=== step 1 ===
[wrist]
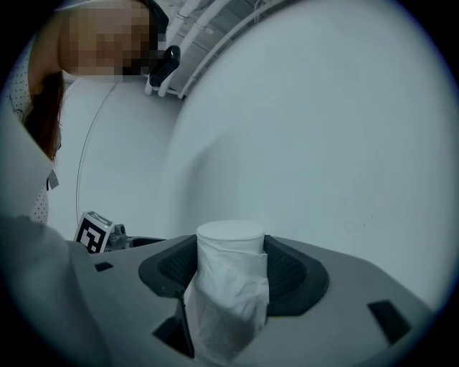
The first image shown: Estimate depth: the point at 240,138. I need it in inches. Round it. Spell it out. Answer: seven inches
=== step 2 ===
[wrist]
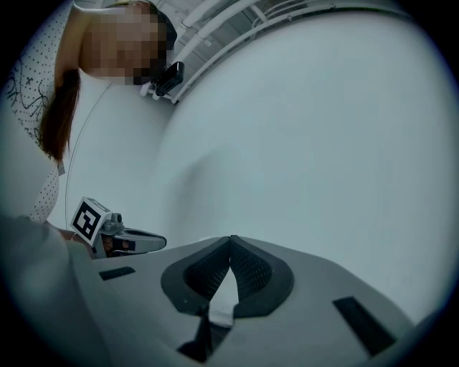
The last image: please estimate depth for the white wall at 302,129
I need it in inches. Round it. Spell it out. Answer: six inches
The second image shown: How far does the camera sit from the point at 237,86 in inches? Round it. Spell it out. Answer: thirteen inches
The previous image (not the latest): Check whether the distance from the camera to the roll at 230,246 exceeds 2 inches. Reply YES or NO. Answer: YES
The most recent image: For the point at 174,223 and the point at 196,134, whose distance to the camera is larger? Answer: the point at 196,134
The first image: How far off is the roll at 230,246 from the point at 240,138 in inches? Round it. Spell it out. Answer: seven inches
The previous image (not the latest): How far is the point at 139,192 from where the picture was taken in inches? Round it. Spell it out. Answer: thirty-one inches
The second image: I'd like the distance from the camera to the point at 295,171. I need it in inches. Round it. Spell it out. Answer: six inches
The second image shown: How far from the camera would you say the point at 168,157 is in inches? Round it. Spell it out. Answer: twenty-four inches
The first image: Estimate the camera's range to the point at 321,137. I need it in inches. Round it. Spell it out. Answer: three inches
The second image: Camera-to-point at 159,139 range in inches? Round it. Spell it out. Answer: forty-one inches
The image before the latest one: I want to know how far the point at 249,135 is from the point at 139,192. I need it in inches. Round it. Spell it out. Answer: forty-one inches
